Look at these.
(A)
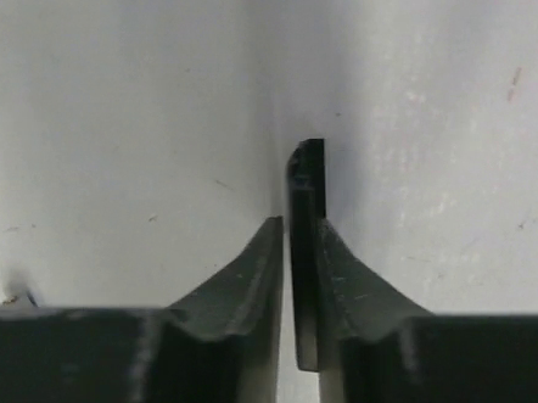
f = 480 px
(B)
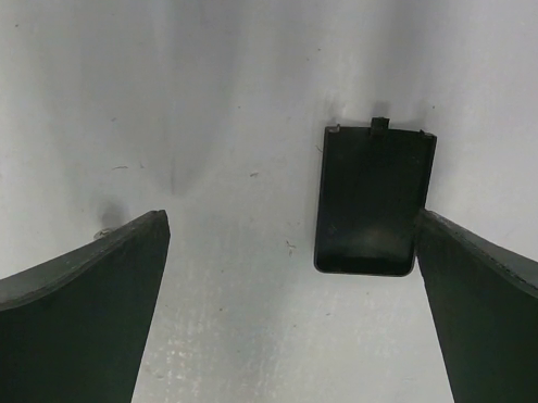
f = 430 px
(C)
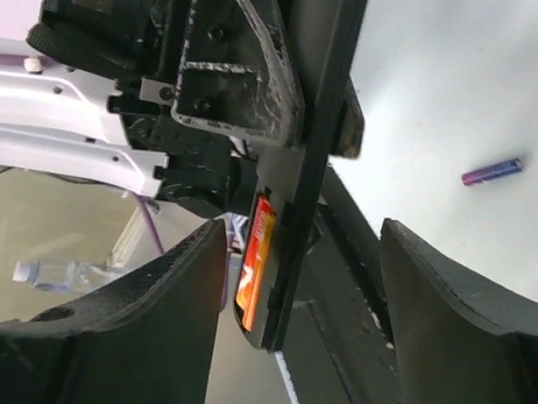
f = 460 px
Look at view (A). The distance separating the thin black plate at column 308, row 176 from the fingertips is twenty-one millimetres.
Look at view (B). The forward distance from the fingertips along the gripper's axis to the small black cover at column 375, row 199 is ten millimetres.
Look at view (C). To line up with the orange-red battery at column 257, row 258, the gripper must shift left.
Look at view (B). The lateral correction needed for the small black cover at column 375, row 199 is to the right.
